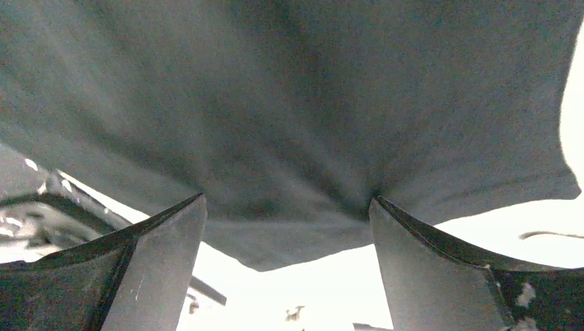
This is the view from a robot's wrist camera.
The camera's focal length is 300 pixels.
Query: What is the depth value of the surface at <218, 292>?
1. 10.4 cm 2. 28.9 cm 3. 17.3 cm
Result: 2. 28.9 cm
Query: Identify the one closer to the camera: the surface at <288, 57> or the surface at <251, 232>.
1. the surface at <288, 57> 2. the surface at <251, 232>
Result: 1. the surface at <288, 57>
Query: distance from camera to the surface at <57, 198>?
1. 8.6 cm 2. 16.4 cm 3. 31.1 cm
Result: 2. 16.4 cm
